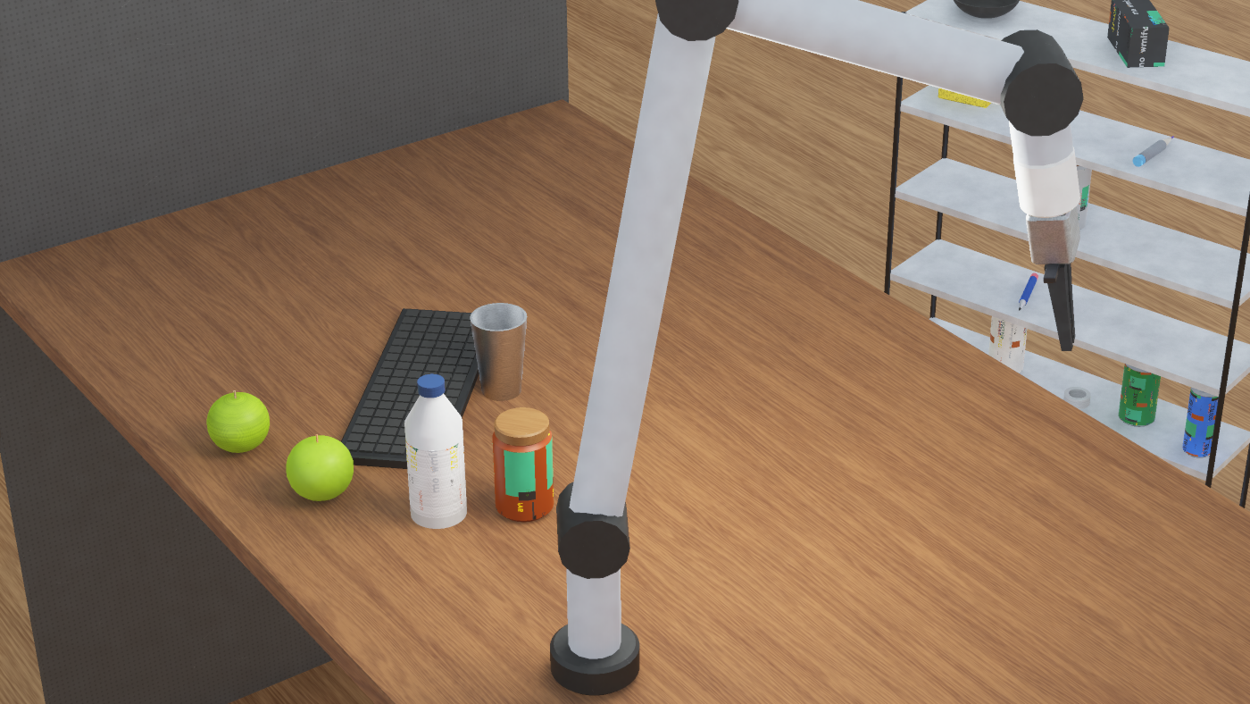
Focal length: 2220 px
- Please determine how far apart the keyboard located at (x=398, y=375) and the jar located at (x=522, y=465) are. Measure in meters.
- 0.35 m
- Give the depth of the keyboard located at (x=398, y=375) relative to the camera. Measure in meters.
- 2.78 m
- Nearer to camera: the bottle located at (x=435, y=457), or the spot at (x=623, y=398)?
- The spot at (x=623, y=398)
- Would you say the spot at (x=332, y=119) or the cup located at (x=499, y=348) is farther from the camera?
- The spot at (x=332, y=119)
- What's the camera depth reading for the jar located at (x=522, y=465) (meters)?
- 2.48 m
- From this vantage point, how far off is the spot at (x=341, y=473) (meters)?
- 2.54 m
